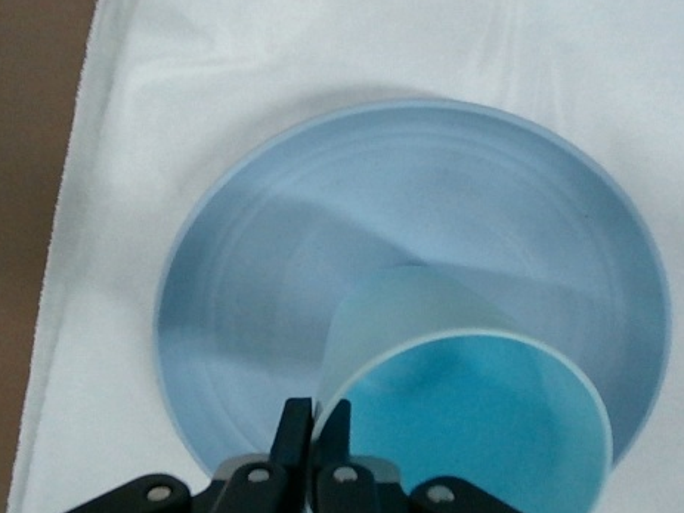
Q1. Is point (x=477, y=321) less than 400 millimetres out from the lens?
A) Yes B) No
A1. A

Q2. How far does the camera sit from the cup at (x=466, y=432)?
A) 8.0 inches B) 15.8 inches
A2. A

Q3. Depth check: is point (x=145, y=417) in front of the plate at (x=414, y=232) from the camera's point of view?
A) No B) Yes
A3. A

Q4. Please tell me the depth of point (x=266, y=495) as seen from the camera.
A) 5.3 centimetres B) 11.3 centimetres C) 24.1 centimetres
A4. B

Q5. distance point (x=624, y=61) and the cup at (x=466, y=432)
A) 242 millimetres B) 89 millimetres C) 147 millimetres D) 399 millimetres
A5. C

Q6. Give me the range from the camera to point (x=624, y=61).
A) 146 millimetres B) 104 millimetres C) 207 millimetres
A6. C

